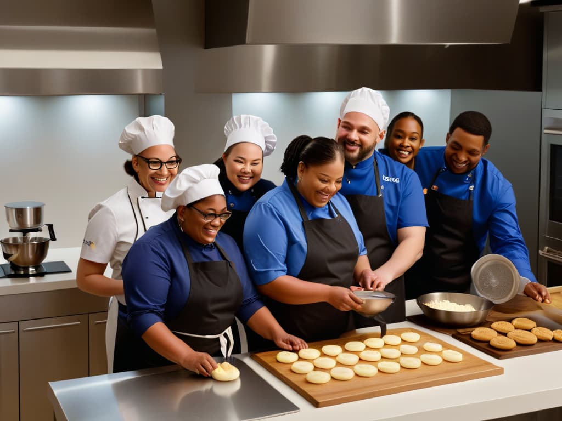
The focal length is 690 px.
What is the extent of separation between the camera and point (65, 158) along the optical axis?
3.67 metres

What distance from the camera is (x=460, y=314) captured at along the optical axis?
2252mm

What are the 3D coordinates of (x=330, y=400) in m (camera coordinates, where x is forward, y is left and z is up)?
(1.73, -0.12, -0.48)

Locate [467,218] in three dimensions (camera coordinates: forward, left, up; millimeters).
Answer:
(2877, -783, -36)

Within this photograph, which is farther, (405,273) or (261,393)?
(405,273)

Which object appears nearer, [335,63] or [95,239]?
[95,239]

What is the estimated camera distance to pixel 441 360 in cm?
196

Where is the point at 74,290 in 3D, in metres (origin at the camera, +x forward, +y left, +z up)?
(3.15, 0.95, -0.37)

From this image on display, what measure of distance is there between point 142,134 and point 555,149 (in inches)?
92.6

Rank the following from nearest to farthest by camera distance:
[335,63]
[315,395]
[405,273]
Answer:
[315,395]
[405,273]
[335,63]

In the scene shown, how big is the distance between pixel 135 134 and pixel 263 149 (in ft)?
1.67

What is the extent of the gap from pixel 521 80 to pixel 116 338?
282 centimetres

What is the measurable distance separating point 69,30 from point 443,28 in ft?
5.74

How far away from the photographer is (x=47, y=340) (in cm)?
317

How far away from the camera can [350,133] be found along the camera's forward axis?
2547 mm

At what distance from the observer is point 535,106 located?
12.6 ft

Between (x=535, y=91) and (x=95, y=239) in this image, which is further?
(x=535, y=91)

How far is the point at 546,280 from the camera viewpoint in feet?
12.6

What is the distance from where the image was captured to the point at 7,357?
3.09m

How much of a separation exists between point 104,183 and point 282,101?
1120 millimetres

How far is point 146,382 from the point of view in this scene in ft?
6.13

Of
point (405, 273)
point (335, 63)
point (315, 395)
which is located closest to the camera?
point (315, 395)

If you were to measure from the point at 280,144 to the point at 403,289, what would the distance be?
1660mm
